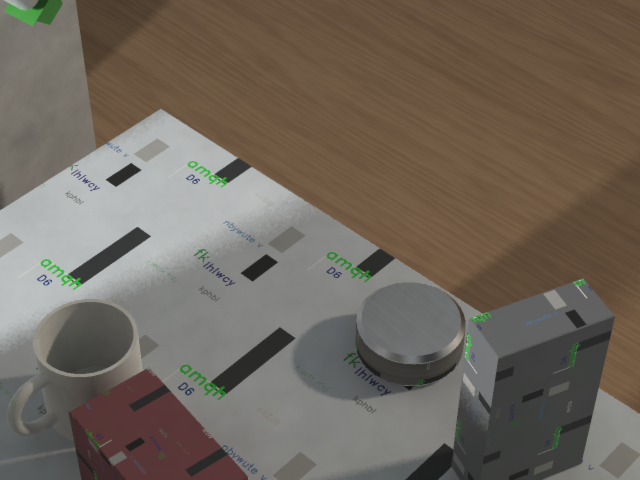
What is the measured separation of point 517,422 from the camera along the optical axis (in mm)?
957

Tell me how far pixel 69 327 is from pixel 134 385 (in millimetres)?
99

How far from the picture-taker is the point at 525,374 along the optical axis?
0.921m

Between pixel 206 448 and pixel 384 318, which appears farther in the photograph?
pixel 384 318

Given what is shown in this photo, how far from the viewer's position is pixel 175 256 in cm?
118.6

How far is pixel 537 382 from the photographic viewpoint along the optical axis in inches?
36.77

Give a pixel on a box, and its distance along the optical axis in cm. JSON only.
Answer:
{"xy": [531, 385], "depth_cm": 93.3}

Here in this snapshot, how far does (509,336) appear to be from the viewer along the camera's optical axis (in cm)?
90.7

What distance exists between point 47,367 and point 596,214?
5.192ft

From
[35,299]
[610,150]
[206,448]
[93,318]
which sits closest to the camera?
[206,448]

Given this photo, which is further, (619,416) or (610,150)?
(610,150)

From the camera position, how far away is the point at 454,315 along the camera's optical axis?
3.586 ft

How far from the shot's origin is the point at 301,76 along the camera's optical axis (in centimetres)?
269.3

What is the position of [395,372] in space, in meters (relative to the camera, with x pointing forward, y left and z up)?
(1.074, -0.058, -0.101)

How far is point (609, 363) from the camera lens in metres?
2.187

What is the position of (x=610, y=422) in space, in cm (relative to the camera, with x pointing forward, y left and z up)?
(106.4, -22.0, -13.8)

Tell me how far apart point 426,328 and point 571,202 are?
1416mm

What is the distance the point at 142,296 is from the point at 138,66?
1.618 m

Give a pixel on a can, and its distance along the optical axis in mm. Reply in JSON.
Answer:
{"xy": [410, 333], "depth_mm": 1080}
